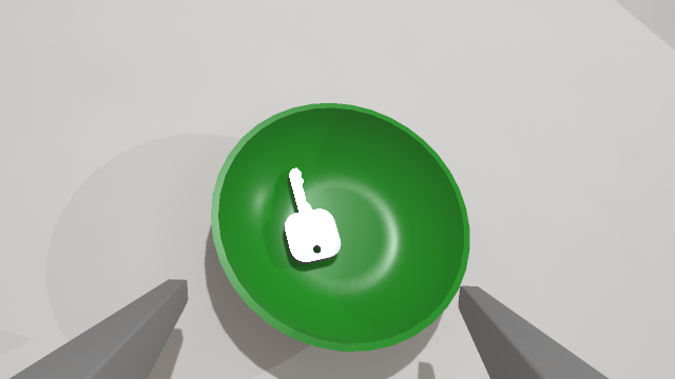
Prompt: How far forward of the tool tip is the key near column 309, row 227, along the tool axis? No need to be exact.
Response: 0.04 m along the approach axis.

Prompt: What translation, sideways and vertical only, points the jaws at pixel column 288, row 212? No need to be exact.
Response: Correction is 0.02 m to the left and 0.02 m up.

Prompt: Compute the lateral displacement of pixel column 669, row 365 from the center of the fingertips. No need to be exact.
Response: That's 0.18 m to the right.

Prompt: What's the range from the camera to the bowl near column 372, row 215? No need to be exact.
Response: Approximately 0.23 m.

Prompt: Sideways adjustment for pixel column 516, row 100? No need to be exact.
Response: Around 0.13 m to the right.

